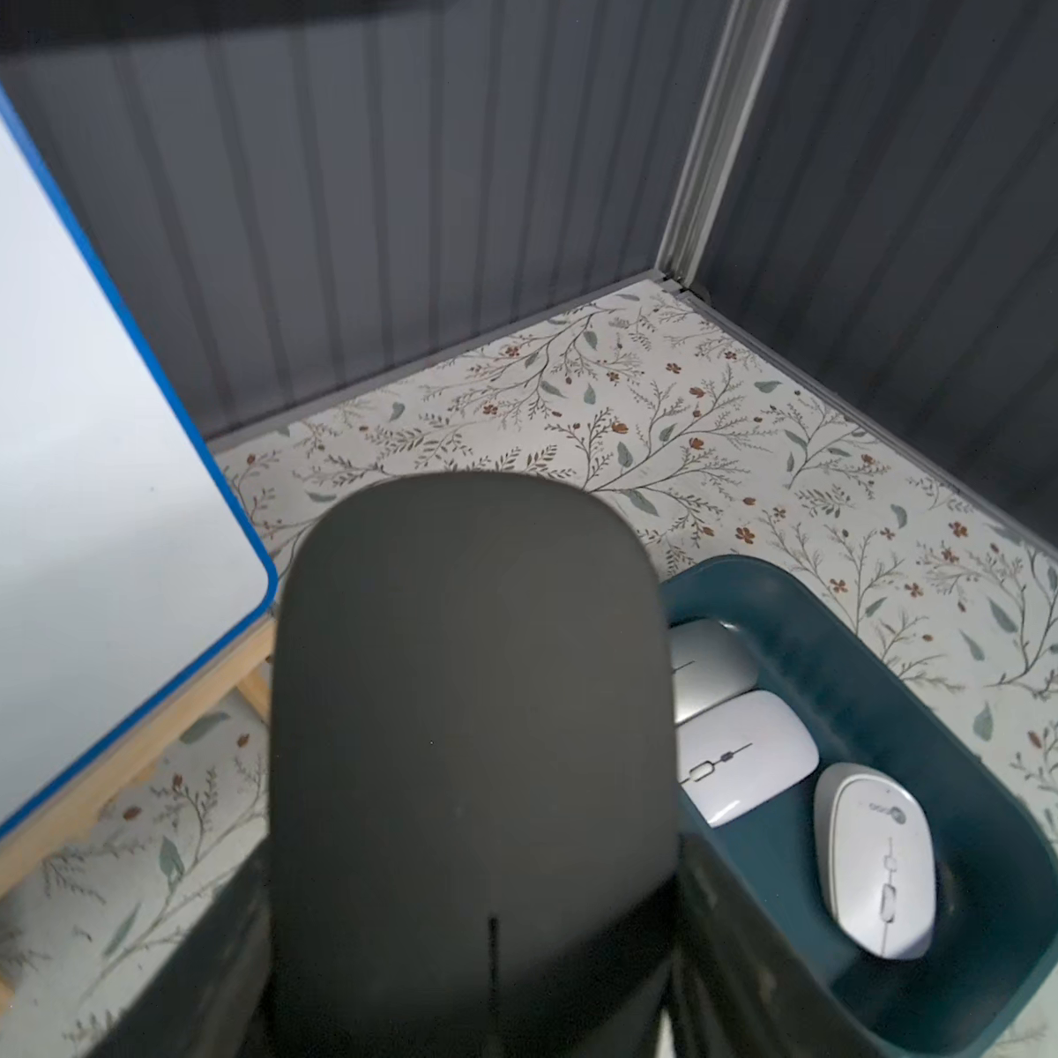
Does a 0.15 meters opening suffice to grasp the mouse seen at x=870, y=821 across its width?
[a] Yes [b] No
a
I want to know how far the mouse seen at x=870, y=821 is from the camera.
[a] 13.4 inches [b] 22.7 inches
a
